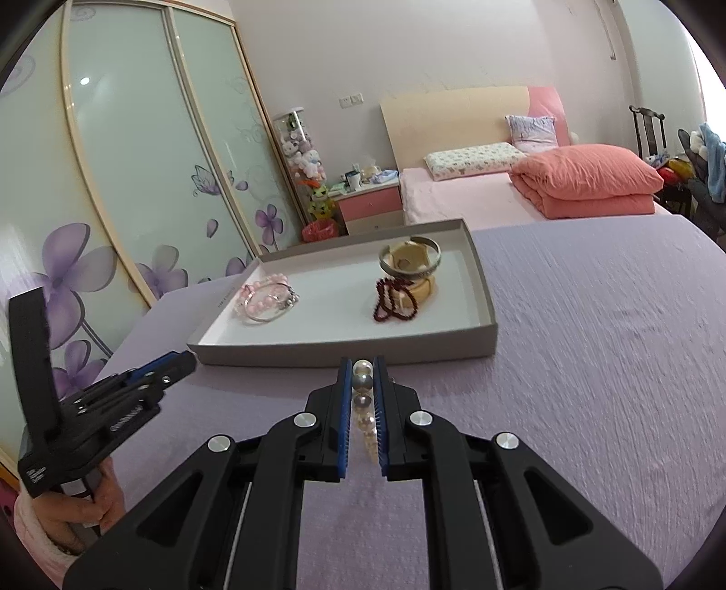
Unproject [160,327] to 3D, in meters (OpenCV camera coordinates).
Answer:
(-0.372, 0.061, 0.416)

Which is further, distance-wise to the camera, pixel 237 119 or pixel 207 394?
pixel 237 119

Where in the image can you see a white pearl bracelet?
[365, 409]

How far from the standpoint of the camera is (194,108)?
3.414ft

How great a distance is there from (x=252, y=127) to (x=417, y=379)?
2.06 m

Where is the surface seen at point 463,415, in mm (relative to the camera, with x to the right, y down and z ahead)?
(68, 81, 169)

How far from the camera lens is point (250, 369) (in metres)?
0.27

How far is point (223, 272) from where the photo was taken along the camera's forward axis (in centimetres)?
129.1

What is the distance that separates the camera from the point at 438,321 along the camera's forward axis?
247mm

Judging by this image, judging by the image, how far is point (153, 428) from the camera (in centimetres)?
22.2

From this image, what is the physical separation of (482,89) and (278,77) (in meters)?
1.53

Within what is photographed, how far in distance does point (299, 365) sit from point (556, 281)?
0.27 metres

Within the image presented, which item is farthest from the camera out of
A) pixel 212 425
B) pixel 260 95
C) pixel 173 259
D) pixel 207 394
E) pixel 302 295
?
pixel 260 95

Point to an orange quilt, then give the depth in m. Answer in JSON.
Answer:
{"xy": [586, 179], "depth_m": 0.739}

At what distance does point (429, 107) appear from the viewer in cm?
163.0

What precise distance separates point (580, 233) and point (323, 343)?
0.36 metres

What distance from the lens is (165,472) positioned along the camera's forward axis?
173 mm

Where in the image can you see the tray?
[345, 352]

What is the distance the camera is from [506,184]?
1.26m

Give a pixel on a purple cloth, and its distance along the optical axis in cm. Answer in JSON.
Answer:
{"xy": [590, 341], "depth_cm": 17.2}

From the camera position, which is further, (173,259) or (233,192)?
(233,192)
